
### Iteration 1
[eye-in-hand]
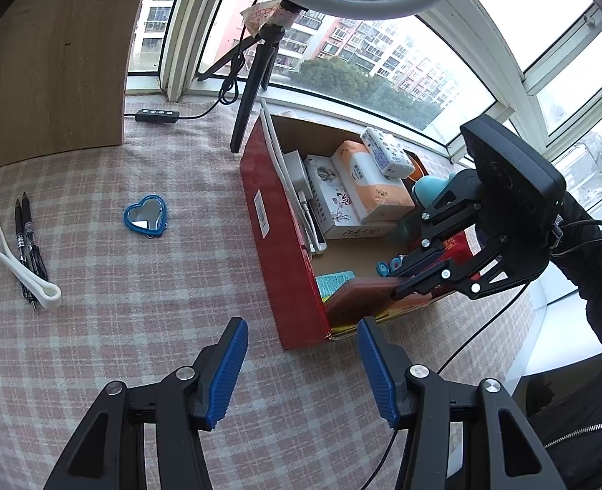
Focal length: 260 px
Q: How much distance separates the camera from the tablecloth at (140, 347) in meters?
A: About 0.186 metres.
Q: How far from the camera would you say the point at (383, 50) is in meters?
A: Around 0.412 metres.

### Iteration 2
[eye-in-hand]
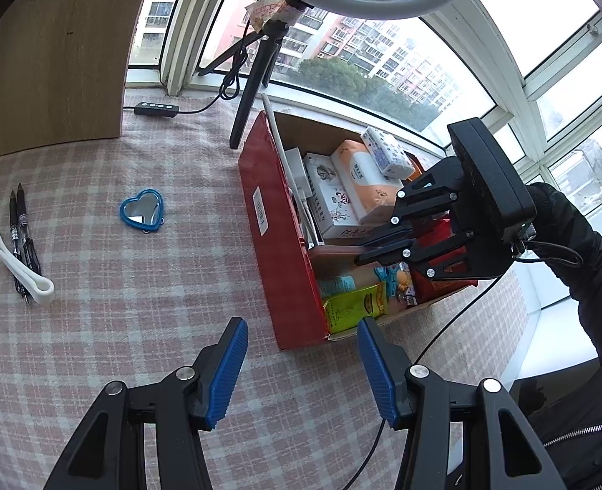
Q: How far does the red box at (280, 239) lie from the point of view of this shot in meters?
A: It's roughly 0.227 metres from the lens.

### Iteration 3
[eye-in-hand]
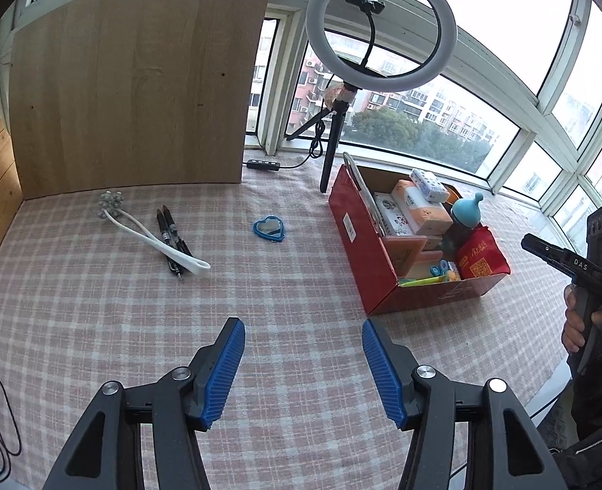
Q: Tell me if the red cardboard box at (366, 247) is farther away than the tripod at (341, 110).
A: nope
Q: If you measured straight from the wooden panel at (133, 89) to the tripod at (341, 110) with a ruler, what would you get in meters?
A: I get 0.387 metres.

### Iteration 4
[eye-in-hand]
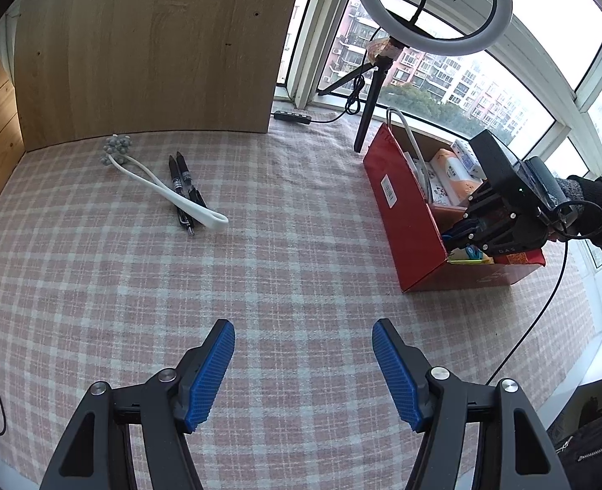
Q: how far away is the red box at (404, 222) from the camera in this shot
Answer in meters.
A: I'd say 0.309 metres.
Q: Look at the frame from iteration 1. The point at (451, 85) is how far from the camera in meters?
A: That's 0.520 metres.
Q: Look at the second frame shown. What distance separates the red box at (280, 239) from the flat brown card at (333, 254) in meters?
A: approx 0.049 metres
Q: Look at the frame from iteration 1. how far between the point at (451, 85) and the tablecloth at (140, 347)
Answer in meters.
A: I'd say 0.847 metres.
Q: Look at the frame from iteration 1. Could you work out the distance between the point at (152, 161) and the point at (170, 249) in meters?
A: ~0.129 metres
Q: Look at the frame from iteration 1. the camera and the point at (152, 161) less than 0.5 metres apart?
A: yep
